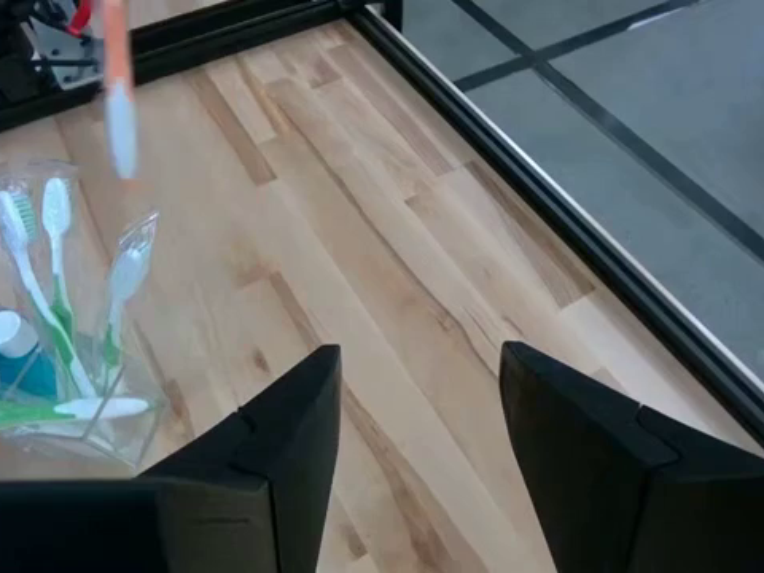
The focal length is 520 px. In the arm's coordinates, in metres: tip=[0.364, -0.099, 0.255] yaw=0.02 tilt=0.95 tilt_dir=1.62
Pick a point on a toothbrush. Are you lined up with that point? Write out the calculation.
Toothbrush: pixel (56, 206)
Where the gripper would land if lowered vertically: (411, 546)
Offset right in the image ~ -0.191 m
Offset up in the image ~ 0.146 m
Image right, in the arm's axes = (cos(yaw), sin(yaw)) = (cos(0.02), sin(0.02)) = (1.000, 0.020)
Image up, in the arm's axes = (-sin(yaw), cos(yaw)) = (-0.020, 1.000)
Move = offset right * image right + offset up * image up = -0.191 * (1.000, 0.020) + 0.146 * (-0.020, 1.000) = (-0.194, 0.142) m
New position = tip + move = (0.364, -0.099) + (-0.194, 0.142) = (0.170, 0.043) m
Length of the move = sqrt((-0.194)**2 + 0.142**2) = 0.240 m
Lined up (within 0.02 m)? 0.240 >= 0.02, so no
